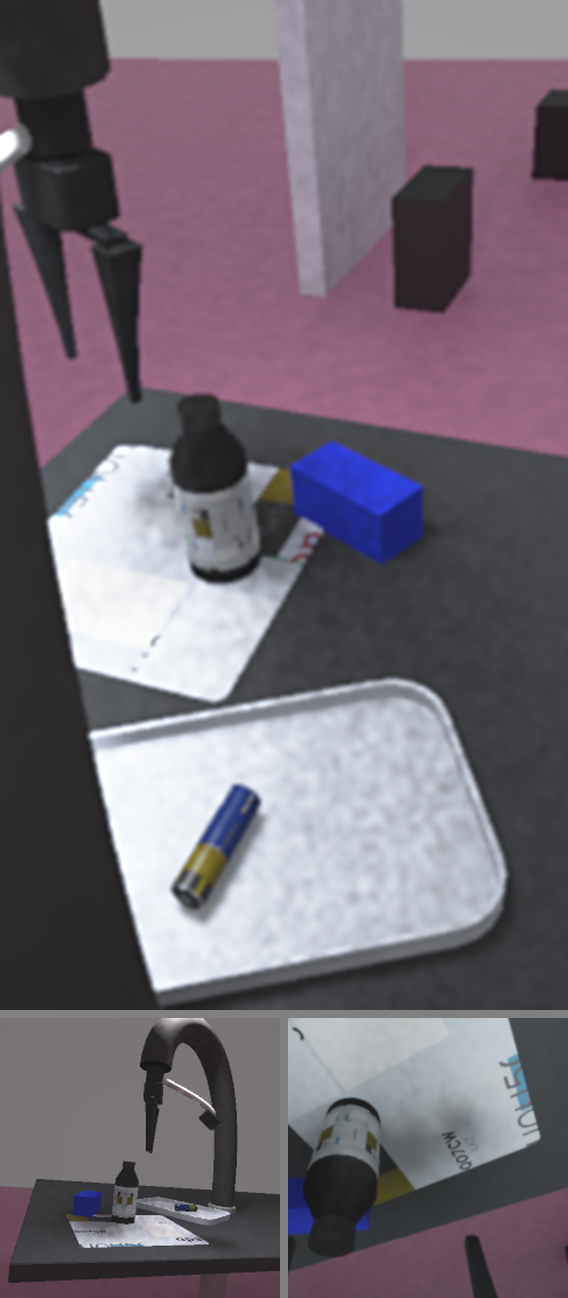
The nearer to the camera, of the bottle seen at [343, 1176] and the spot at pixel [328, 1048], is the bottle seen at [343, 1176].
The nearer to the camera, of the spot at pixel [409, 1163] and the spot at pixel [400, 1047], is the spot at pixel [400, 1047].
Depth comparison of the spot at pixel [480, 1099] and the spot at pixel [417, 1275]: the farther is the spot at pixel [417, 1275].
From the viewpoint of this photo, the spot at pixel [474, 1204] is 40.1 cm away.
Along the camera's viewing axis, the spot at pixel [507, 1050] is 25.5 cm out.
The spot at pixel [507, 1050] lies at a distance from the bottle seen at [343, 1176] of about 18.2 cm.
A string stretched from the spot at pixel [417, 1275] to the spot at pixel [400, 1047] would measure 194.5 cm.
